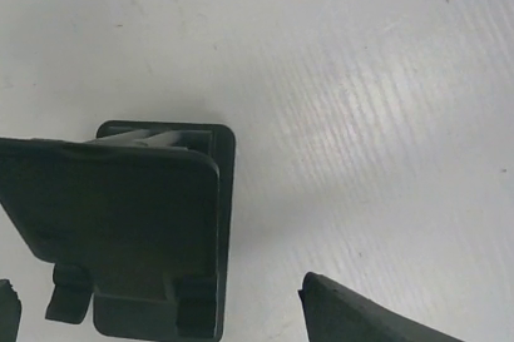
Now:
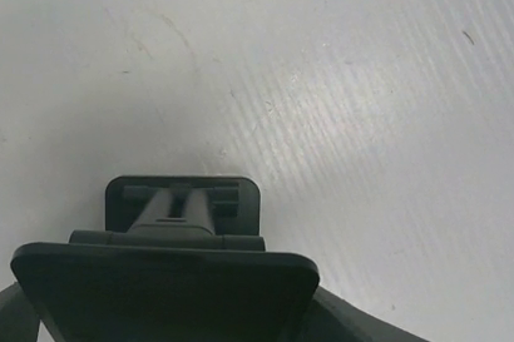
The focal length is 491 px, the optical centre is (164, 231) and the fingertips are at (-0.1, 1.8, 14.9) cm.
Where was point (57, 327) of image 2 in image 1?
[21, 223]
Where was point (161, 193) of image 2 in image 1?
[138, 131]
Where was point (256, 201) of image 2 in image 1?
[230, 147]
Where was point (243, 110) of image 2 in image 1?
[225, 62]
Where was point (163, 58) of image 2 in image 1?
[153, 13]
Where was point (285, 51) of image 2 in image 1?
[265, 8]
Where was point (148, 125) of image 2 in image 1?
[138, 76]
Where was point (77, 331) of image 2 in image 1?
[39, 229]
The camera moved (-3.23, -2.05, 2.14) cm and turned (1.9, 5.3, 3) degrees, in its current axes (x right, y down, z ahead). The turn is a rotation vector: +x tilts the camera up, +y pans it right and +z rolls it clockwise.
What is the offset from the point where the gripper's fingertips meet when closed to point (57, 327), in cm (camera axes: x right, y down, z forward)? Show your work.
In image 1: (21, 223)
Lens distortion: small
Without the rotation = (21, 223) rotated by (-1.9, -5.3, -3) degrees = (-30, 248)
Disparity in x = -30 − 57 = -87 px
Pixels from centre = -30 − 164 = -194 px
Depth = (focal length × move right − pixels from centre × move ahead) ÷ disparity = (491 × (-3.23) − (-194) × 2.14) ÷ (-87) = (-1585.93 − (-415.16)) ÷ (-87) = -1170.77 ÷ (-87) = 13.5 cm
Right of the camera = (x − centre x) × depth ÷ focal length = (57 − 164) × 13.5 ÷ 491 = -2.9 cm
Down from the camera = (y − centre y) × depth ÷ focal length = (327 − 231) × 13.5 ÷ 491 = 2.6 cm
From the fingertips = (right, down, depth) − fingertips = (-2.9, 2.6, 13.5) − (-0.1, 1.8, 14.9) = (-2.8, 0.8, -1.4) cm
Is that point where the fingertips would close? maybe
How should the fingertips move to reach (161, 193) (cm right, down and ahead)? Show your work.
In image 1: (138, 131)
Lens distortion: small
Without the rotation = (138, 131) rotated by (-1.9, -5.3, -3) degrees = (88, 150)
Disparity in x = 88 − 161 = -73 px
Pixels from centre = 88 − 164 = -76 px
Depth = (focal length × move right − pixels from centre × move ahead) ÷ disparity = (491 × (-3.23) − (-76) × 2.14) ÷ (-73) = (-1585.93 − (-162.64)) ÷ (-73) = -1423.29 ÷ (-73) = 19.5 cm
Right of the camera = (x − centre x) × depth ÷ focal length = (161 − 164) × 19.5 ÷ 491 = -0.1 cm
Down from the camera = (y − centre y) × depth ÷ focal length = (193 − 231) × 19.5 ÷ 491 = -1.5 cm
From the fingertips = (right, down, depth) − fingertips = (-0.1, -1.5, 19.5) − (-0.1, 1.8, 14.9) = (0.0, -3.3, 4.6) cm
Is that point where the fingertips would close? no
